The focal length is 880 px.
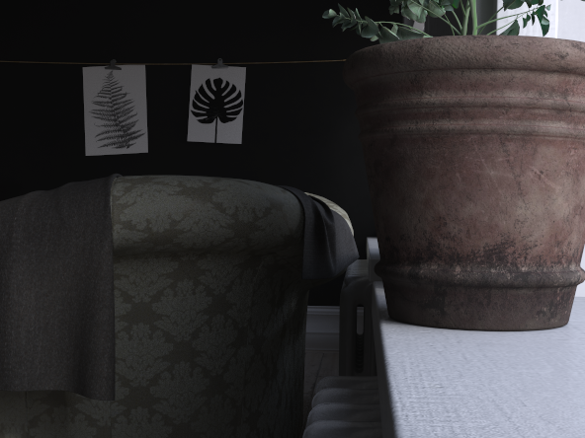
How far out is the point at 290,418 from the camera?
3454mm

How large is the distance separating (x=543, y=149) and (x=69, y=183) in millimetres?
1617

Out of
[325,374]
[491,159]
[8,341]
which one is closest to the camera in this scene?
[491,159]

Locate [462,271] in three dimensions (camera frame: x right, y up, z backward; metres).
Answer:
(0.20, -0.06, -1.02)

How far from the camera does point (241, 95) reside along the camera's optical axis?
6.53m

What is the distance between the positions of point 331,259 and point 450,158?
1.74m

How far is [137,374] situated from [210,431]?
0.29 metres

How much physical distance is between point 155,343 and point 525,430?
6.55 feet

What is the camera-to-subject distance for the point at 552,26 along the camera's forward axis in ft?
4.61

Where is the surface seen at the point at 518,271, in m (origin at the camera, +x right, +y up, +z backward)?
(0.27, -0.06, -1.02)

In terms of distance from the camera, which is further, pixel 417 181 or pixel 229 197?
pixel 229 197

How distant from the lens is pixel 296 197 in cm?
261

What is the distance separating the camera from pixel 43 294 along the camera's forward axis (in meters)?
2.25

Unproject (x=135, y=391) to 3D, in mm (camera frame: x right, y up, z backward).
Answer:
(-434, -480, -2476)

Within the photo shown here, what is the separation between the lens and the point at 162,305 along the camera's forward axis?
2.47 metres

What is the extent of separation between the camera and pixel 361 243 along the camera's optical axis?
6485 millimetres

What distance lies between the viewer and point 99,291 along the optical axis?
222cm

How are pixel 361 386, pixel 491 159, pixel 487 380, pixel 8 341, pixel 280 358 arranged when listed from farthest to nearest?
pixel 280 358 > pixel 8 341 > pixel 361 386 > pixel 491 159 > pixel 487 380

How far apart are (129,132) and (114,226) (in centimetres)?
447

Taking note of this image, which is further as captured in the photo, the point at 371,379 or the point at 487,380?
the point at 371,379

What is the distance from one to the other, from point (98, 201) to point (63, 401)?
1.97ft

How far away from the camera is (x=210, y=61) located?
6558 mm

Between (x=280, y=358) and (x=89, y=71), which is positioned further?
(x=89, y=71)
